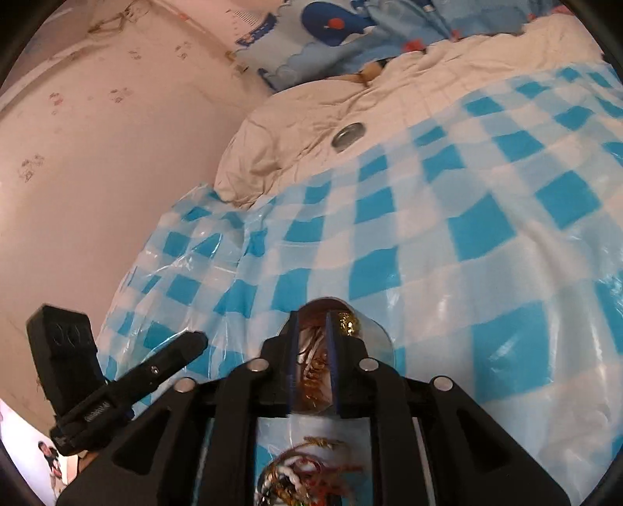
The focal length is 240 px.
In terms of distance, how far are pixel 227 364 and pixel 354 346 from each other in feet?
0.86

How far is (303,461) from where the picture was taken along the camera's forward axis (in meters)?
0.15

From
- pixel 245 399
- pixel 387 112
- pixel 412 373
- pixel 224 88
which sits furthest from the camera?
pixel 224 88

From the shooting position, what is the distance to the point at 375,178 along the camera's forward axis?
0.35 meters

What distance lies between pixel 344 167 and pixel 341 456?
46.0 cm

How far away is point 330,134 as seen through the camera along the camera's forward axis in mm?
666

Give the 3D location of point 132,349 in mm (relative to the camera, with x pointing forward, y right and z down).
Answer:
(331, -339, 165)

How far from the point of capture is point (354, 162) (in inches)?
17.11

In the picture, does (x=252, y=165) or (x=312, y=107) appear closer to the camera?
(x=252, y=165)

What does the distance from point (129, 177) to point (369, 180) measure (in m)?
0.86

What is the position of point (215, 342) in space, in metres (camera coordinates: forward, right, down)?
(0.358, -0.162, 0.135)

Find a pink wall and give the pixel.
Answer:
(97, 155)

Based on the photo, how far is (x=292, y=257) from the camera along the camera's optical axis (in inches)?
12.96

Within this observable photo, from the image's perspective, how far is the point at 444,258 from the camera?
0.18m

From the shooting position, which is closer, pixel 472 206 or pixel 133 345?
pixel 472 206

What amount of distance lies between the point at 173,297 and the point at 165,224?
0.20m

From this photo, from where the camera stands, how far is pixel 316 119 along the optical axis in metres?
0.72

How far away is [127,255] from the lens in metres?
0.64

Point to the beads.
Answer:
(313, 366)
